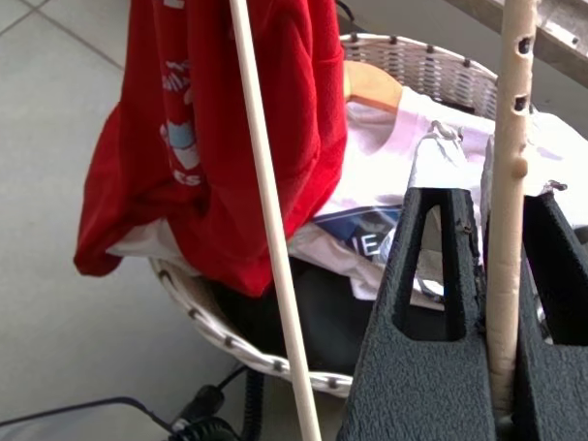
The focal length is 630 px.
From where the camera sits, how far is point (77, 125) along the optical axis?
97.2 centimetres

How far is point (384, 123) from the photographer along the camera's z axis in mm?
595

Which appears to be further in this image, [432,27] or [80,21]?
[80,21]

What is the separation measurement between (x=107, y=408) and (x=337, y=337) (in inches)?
8.14

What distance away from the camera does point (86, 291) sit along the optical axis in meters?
0.885

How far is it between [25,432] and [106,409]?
63 millimetres

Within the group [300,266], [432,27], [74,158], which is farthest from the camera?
[74,158]

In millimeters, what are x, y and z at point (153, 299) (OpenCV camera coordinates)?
(-174, 100, 874)

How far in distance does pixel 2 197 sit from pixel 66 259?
0.123 meters

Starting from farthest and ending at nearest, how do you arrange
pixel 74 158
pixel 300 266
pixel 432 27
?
pixel 74 158 > pixel 432 27 > pixel 300 266

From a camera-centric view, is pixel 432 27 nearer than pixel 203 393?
No

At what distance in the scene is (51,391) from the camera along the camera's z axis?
83.2cm

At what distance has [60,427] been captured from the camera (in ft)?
1.899

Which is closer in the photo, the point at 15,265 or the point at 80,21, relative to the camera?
the point at 15,265

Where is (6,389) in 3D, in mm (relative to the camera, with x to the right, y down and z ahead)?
(-329, 196, 835)

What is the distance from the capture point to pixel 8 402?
829mm

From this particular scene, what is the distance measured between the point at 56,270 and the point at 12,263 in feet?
0.183

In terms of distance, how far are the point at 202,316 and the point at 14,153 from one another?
553 mm

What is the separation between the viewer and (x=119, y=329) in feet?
2.816

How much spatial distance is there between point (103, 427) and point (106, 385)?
27.1 cm

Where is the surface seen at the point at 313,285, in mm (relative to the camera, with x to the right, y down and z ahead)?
(19, 55, 551)

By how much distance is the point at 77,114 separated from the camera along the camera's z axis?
979 millimetres

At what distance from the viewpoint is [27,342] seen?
0.855 metres
